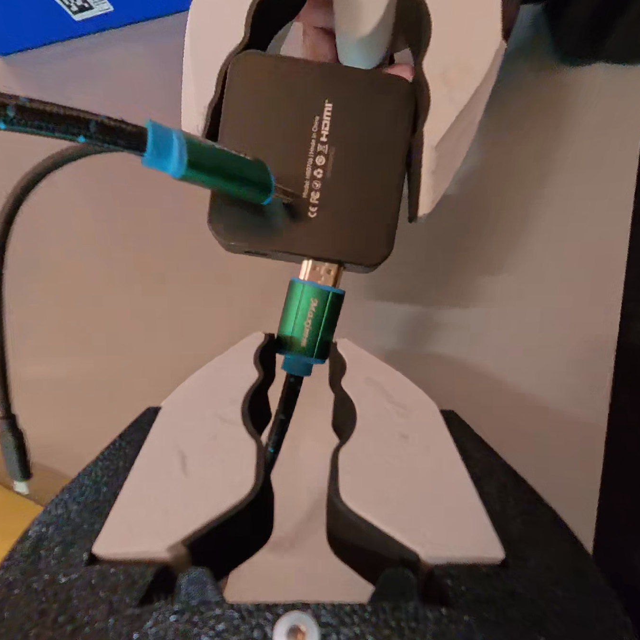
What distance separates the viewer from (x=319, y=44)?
20.4 cm

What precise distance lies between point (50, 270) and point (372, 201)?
0.291 m

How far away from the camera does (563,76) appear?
23.7cm

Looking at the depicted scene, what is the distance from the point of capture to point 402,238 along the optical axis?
23.7cm

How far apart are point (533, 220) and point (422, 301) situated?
0.070 m

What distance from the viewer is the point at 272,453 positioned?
137 mm

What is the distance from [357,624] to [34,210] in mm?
393

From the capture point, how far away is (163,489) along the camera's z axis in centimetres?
6.7

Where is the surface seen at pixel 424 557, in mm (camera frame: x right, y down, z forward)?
(17, 39, 58)

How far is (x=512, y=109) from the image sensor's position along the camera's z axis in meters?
0.240

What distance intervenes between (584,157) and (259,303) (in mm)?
193

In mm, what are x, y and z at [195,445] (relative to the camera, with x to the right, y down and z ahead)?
(-27, 28, 78)

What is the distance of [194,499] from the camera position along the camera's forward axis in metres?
0.065

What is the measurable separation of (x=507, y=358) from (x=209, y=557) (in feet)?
0.615

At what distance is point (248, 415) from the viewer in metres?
0.089

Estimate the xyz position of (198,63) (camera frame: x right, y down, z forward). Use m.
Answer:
(-0.040, -0.081, 0.138)

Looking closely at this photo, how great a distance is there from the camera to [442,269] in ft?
0.743
